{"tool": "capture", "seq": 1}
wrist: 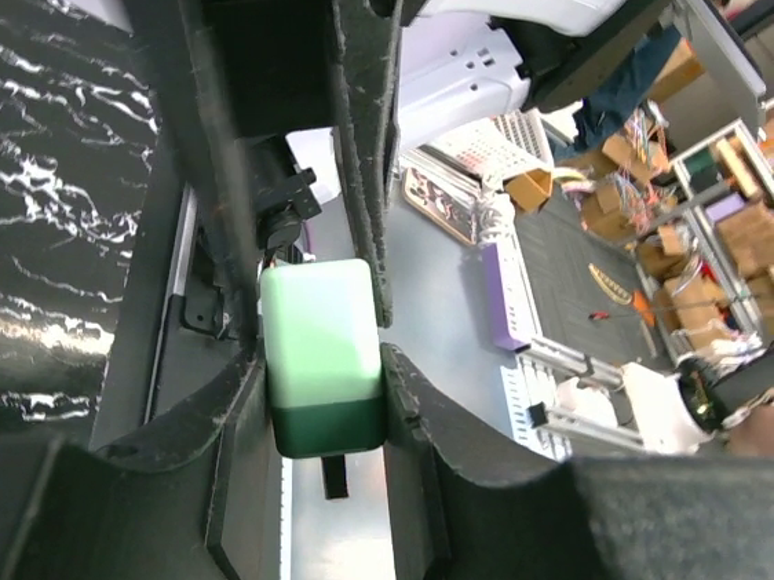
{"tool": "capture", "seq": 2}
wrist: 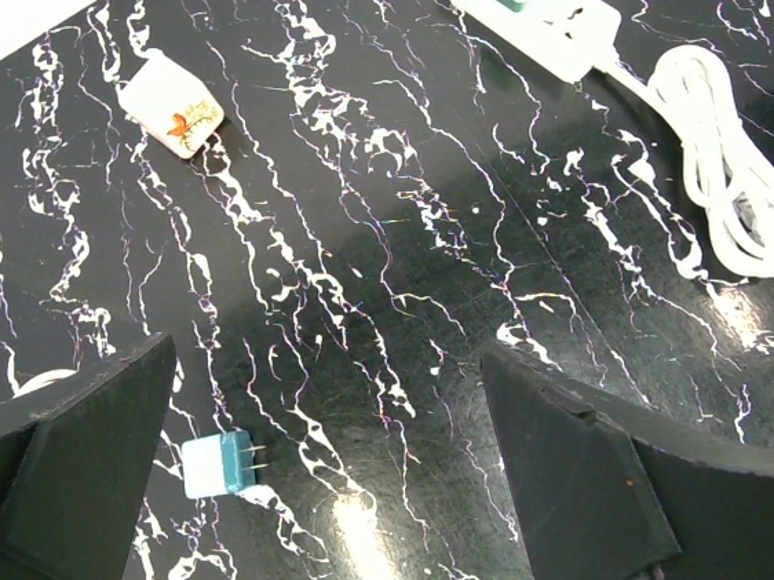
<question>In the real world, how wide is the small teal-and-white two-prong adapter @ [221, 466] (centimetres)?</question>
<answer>Probably around 5.1 cm.</answer>
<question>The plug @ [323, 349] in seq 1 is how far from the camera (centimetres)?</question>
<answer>Roughly 12.1 cm.</answer>
